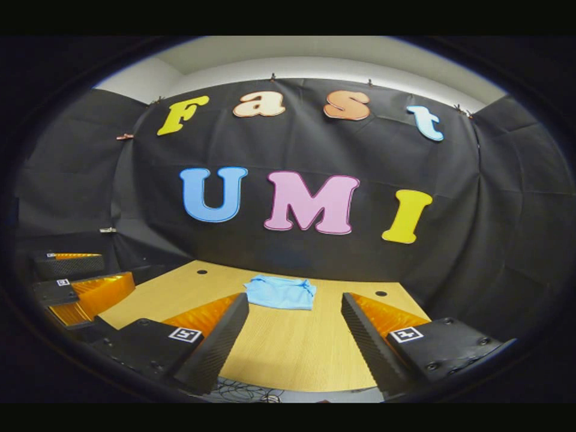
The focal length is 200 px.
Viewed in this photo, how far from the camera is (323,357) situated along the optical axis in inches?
14.34

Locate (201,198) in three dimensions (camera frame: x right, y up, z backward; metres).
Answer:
(-0.400, 0.092, -0.823)

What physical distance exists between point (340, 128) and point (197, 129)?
65.6 centimetres

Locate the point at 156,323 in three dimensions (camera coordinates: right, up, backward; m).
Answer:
(-0.078, -0.070, -0.074)

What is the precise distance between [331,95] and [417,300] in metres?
1.30

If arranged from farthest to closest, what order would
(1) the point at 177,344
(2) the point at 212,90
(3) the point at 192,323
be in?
(2) the point at 212,90 → (3) the point at 192,323 → (1) the point at 177,344

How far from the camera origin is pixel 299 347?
408 mm

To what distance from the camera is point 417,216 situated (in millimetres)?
744

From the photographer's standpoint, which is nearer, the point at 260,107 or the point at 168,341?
the point at 168,341

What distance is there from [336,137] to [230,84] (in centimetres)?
62.3

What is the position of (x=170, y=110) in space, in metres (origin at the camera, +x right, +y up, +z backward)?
(-0.606, 0.612, -0.698)

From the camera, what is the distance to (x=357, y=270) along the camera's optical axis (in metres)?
0.84

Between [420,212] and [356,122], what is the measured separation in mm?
549

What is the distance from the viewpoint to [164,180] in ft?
2.54

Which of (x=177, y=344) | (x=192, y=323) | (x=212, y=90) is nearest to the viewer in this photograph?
(x=177, y=344)

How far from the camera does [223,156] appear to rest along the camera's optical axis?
2.619 feet

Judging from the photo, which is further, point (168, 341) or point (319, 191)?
point (319, 191)

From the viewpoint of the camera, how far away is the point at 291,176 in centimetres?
79.6

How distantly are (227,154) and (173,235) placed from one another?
21.51 inches

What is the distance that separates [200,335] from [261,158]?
82.2 centimetres

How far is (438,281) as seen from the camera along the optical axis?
76.1 cm

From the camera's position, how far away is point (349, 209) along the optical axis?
795 millimetres

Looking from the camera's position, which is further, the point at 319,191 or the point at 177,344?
the point at 319,191
